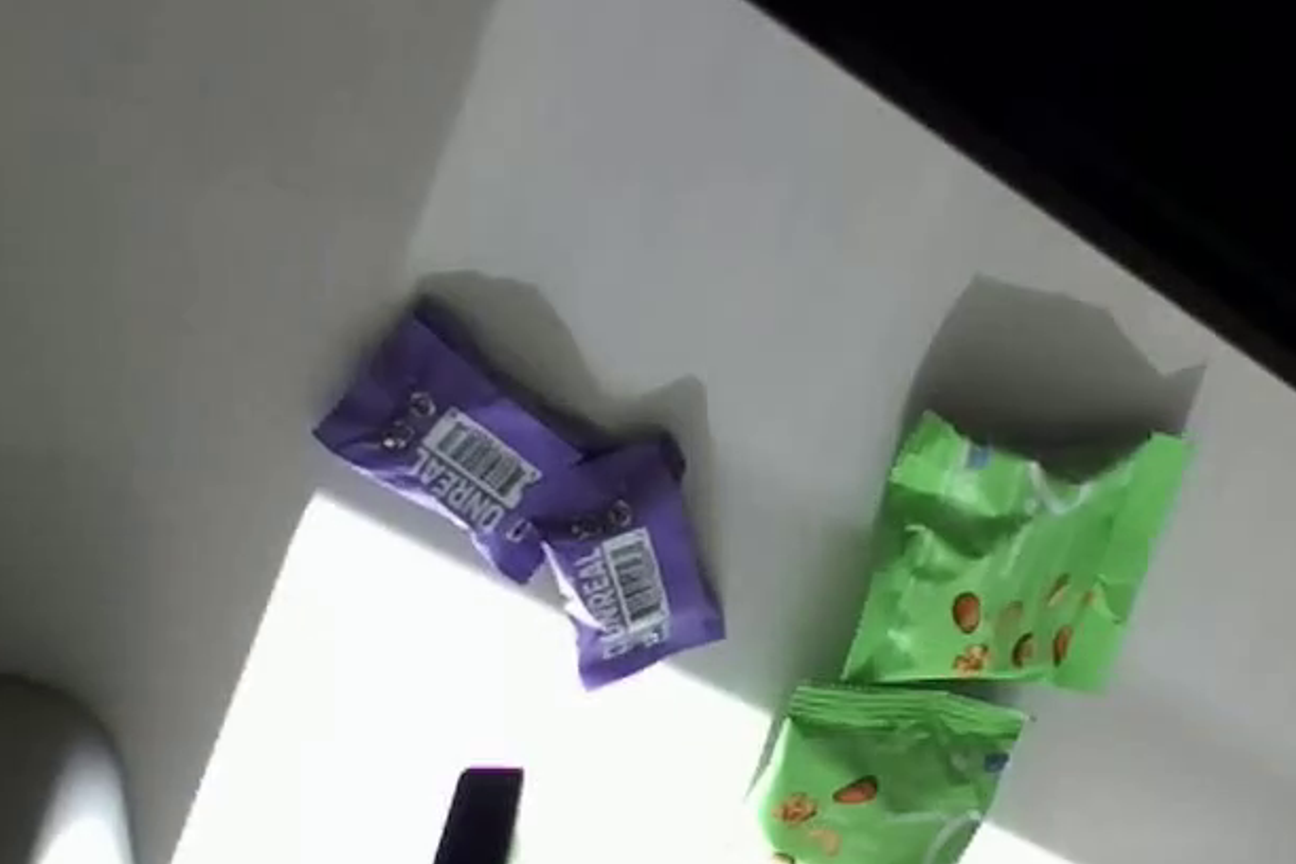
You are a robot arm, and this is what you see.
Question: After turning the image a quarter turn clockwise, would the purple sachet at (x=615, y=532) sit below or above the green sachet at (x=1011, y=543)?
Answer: above

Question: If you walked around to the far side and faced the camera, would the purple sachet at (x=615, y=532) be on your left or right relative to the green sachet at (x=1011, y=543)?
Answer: right

